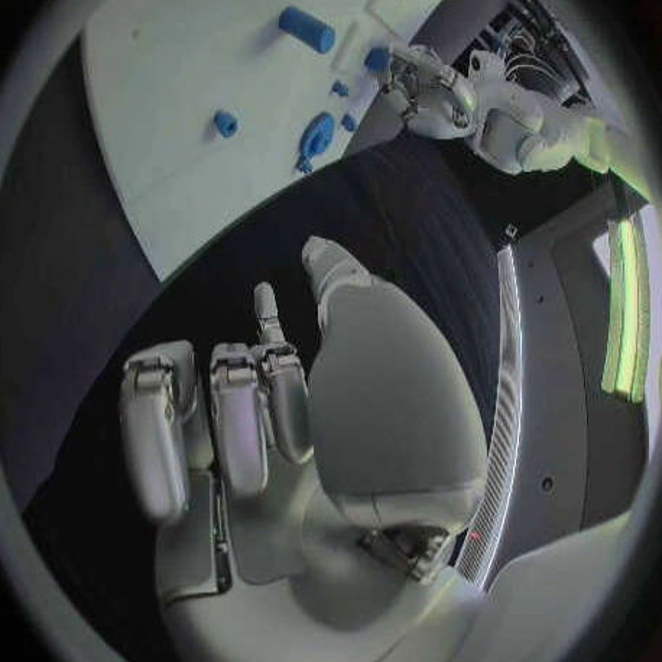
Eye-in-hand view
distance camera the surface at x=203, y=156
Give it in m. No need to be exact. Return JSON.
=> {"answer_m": 0.11}
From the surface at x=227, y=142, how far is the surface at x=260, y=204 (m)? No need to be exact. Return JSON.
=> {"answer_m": 0.15}
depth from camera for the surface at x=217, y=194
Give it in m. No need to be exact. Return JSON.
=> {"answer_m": 0.16}
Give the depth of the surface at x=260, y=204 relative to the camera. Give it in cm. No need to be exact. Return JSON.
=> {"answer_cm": 26}
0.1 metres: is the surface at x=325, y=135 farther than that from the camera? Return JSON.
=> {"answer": true}
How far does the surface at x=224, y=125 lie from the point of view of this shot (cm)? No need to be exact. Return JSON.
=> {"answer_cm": 9}
